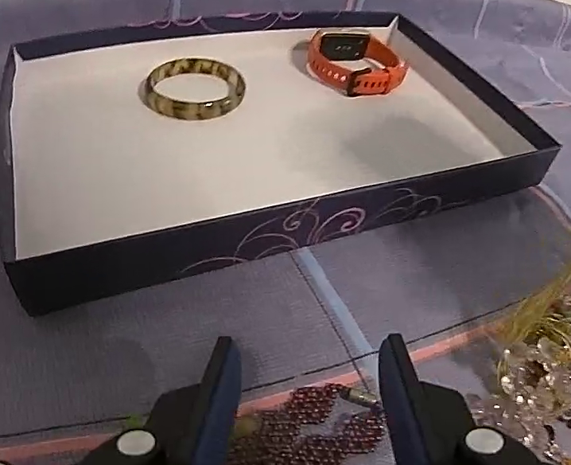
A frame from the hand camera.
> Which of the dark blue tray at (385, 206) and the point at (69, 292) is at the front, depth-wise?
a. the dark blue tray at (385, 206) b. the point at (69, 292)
b. the point at (69, 292)
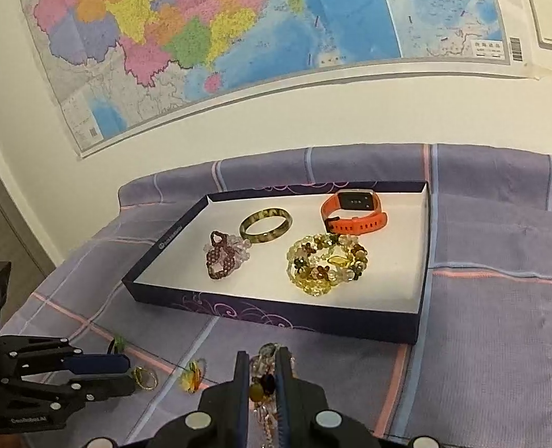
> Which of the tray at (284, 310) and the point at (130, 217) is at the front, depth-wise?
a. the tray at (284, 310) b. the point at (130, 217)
a. the tray at (284, 310)
